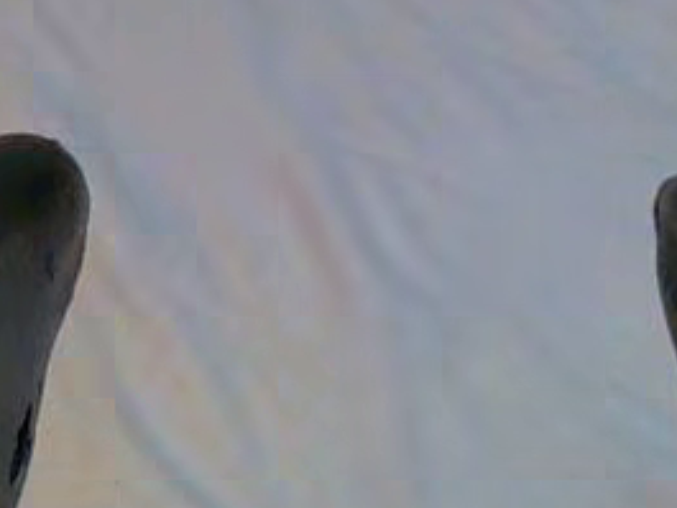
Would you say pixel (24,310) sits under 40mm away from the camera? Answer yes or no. No.
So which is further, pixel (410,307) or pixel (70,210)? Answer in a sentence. Of pixel (410,307) and pixel (70,210), the more distant from the viewpoint is pixel (410,307).
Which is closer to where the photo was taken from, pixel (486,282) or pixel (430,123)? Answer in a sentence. Of pixel (486,282) and pixel (430,123), the one in front from the camera's view is pixel (486,282).
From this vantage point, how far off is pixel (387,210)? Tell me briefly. Judging by eye, pixel (387,210) is 407mm from the camera.
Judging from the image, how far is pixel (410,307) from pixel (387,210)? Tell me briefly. Pixel (387,210) lies at a distance from pixel (410,307) of about 51mm.
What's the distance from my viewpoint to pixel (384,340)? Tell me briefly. The camera sees pixel (384,340) at a depth of 357mm.
